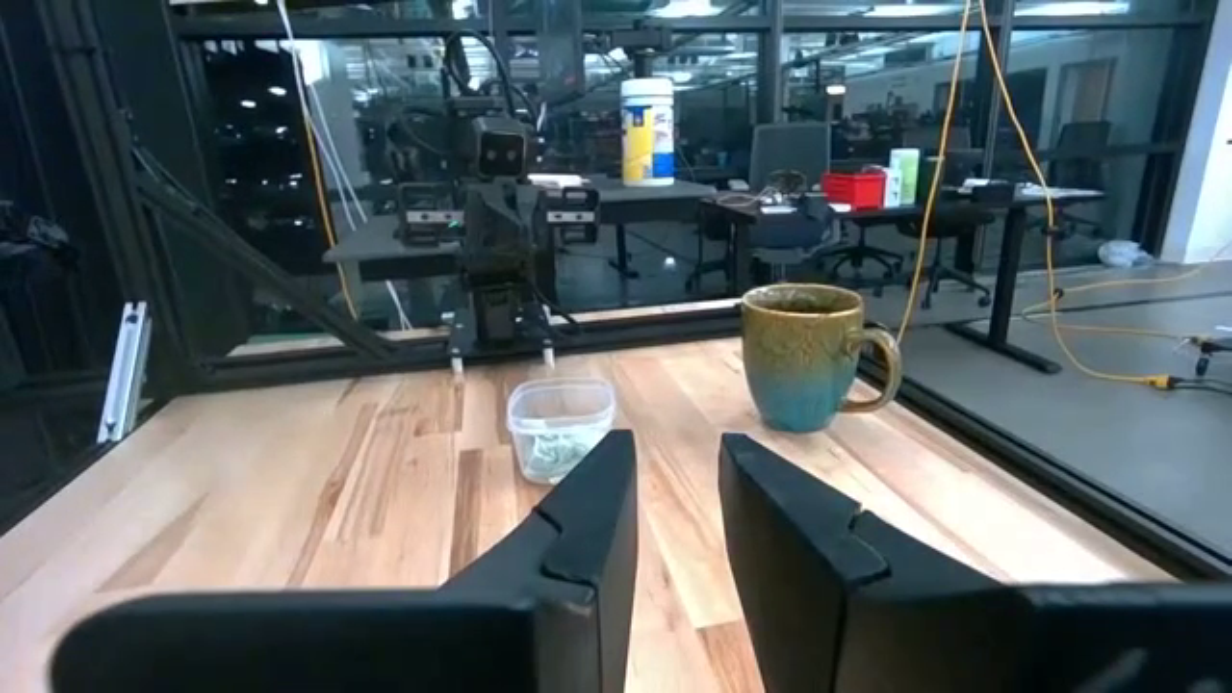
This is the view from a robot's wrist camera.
<question>Width across the mug at (805,333), please. Roughly is fine.</question>
<answer>roughly 120 millimeters</answer>
<question>What is the distance between the camera and the mug at (805,333)? Roughly is fine.</question>
<answer>roughly 493 millimeters</answer>
